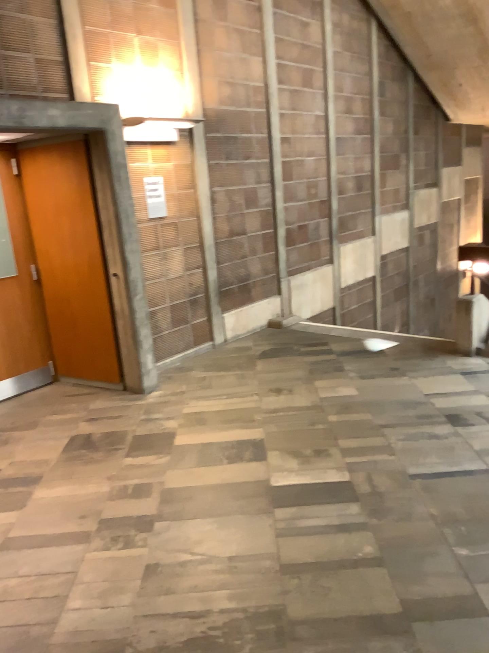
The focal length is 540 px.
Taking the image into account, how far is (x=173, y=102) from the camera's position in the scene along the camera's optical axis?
4.83 m

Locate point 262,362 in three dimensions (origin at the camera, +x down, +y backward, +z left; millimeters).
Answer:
(389, -4879, -172)

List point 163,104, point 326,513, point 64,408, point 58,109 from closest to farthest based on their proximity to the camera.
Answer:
point 326,513 < point 58,109 < point 64,408 < point 163,104

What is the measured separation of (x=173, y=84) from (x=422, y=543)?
165 inches

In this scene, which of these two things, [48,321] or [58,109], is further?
[48,321]

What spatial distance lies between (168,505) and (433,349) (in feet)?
9.96

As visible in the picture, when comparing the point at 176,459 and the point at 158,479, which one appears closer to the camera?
the point at 158,479

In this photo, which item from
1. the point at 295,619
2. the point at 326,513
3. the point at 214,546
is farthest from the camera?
the point at 326,513

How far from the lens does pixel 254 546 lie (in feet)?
8.09

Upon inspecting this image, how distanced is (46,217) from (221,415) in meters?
2.19

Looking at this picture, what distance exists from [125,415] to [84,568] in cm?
168

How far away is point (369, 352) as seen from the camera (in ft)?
16.2

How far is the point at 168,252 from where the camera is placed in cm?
495

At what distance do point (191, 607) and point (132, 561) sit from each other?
0.41 m

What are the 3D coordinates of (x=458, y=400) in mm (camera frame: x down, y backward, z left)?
(574, -3805, -1523)

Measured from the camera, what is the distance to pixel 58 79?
399cm

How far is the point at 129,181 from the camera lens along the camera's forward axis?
15.1 ft

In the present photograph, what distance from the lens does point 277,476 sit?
119 inches

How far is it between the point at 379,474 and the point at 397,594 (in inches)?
34.9

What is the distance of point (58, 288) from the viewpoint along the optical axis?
4.57 metres

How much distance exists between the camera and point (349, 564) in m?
2.31

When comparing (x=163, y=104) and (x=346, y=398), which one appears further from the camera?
(x=163, y=104)

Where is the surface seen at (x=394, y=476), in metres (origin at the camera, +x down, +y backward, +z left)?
(0.86, -2.92, -0.82)
